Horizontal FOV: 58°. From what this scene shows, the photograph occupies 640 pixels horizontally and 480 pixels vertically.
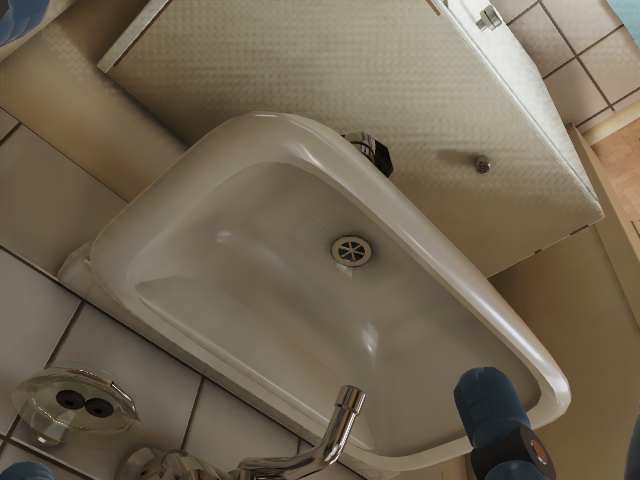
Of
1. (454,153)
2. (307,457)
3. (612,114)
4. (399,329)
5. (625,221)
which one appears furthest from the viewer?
(612,114)

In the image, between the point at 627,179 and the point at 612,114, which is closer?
the point at 612,114

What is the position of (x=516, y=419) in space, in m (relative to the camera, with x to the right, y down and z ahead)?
(0.066, 0.060, 0.192)

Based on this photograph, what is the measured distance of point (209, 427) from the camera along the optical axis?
628 mm

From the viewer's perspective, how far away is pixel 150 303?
1.919 ft

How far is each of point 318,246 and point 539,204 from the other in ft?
1.239

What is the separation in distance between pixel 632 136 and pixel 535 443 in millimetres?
1418

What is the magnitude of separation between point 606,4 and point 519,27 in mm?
175

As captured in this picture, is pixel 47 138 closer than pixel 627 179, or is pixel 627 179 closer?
pixel 47 138

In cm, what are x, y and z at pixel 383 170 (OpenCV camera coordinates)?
(15.2, -16.6, 137.0)

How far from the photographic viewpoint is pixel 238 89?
789mm

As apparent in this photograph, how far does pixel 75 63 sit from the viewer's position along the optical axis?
2.515 feet

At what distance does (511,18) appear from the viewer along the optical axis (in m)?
1.233

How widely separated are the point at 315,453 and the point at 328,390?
0.720 ft

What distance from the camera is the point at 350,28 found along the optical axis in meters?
0.720

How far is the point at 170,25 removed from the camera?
0.739 m

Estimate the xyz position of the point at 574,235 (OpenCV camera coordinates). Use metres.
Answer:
(0.512, -0.009, 1.152)

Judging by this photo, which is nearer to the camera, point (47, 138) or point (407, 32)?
point (47, 138)

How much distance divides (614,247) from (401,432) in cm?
58.7

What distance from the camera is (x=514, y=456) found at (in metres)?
0.181

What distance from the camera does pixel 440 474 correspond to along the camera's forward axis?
91.9cm

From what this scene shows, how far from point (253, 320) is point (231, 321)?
33 millimetres

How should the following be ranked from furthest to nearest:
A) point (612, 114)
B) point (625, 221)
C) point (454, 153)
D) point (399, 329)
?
point (612, 114) > point (625, 221) > point (454, 153) > point (399, 329)
